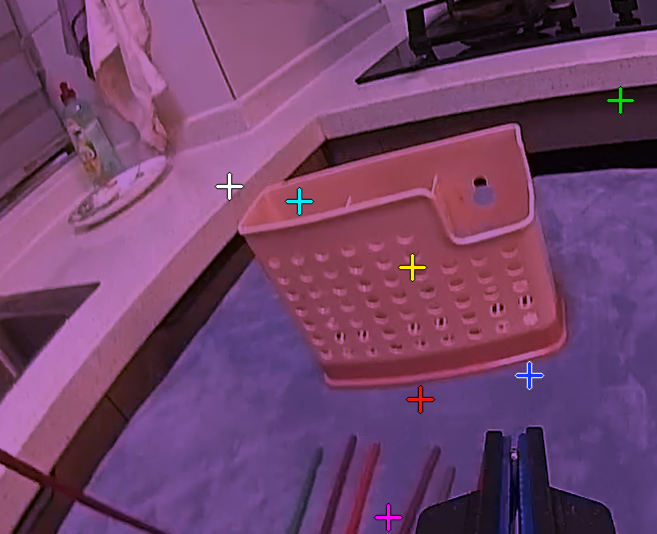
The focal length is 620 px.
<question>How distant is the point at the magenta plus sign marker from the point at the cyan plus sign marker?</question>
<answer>22.4 centimetres.</answer>
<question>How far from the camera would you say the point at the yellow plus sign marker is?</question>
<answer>37.8 centimetres.</answer>
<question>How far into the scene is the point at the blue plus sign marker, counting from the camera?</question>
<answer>39.1 centimetres.</answer>
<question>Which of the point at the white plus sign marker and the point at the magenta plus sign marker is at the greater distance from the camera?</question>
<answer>The point at the white plus sign marker.</answer>
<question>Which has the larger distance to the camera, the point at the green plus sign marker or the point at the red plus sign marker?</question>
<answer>The point at the green plus sign marker.</answer>
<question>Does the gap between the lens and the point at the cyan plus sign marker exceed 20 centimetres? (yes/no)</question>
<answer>Yes.</answer>
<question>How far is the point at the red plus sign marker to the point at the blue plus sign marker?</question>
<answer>7.8 centimetres.</answer>
